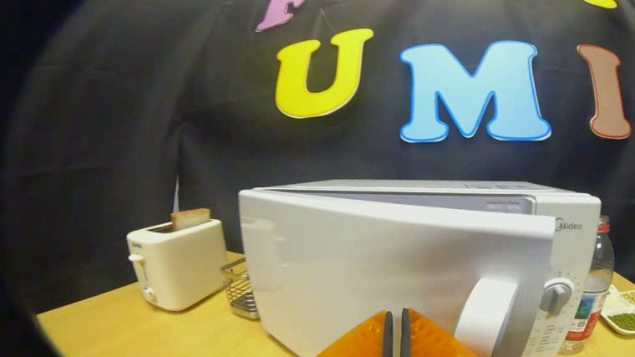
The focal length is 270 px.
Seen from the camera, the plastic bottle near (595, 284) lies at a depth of 0.158 meters.
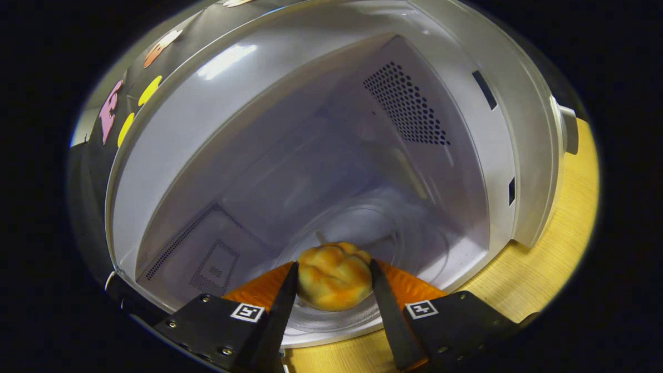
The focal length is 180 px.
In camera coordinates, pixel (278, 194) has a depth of 0.285 meters.
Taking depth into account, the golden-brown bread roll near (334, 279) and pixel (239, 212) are 0.227 meters apart.
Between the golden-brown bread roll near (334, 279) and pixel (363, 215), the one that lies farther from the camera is pixel (363, 215).
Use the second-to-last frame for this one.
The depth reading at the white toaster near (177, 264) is 0.435 meters.
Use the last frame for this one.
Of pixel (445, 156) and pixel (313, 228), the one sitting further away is pixel (313, 228).
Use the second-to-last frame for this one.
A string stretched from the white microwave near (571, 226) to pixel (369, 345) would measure 0.216 meters.
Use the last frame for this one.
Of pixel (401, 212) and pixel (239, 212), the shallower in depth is pixel (401, 212).
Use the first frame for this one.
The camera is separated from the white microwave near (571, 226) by 0.160 meters.
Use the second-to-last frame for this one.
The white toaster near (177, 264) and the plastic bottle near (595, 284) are 0.631 meters apart.
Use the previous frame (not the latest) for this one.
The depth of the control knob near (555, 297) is 0.161 meters.
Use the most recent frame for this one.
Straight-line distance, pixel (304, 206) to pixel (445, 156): 0.244 meters.
